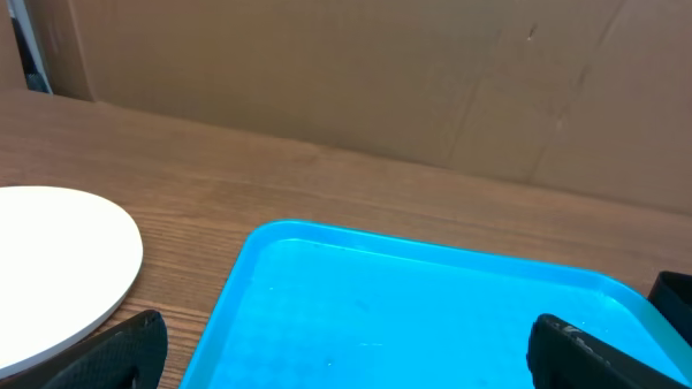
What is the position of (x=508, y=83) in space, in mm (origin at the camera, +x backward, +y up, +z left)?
(-544, 162, -238)

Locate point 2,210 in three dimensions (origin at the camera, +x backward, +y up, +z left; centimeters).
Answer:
(-32.4, -1.4, 29.9)

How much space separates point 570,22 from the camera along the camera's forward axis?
497mm

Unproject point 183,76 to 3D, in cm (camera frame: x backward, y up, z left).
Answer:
(-61.5, 19.4, 26.6)

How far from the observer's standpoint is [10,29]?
2.003 ft

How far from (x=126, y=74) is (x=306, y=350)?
0.595m

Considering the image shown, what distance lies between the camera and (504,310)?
349mm

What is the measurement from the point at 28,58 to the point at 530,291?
0.853 m

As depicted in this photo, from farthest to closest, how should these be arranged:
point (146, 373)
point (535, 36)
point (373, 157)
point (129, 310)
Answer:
point (373, 157) → point (535, 36) → point (129, 310) → point (146, 373)

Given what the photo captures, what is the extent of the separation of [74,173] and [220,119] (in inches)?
10.22

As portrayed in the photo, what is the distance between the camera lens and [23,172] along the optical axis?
406 millimetres

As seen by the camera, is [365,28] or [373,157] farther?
[373,157]

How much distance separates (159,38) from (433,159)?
0.479 meters

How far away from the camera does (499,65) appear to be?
0.533 meters

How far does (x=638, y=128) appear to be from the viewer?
567 mm

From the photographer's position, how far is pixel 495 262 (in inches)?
15.68

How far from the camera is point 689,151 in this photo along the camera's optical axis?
58.0 cm

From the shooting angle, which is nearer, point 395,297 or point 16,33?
point 395,297

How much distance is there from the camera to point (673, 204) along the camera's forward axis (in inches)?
24.95

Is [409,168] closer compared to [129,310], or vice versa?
[129,310]

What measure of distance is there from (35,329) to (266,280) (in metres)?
0.161

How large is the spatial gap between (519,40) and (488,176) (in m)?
0.213

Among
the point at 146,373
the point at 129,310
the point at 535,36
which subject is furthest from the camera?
the point at 535,36
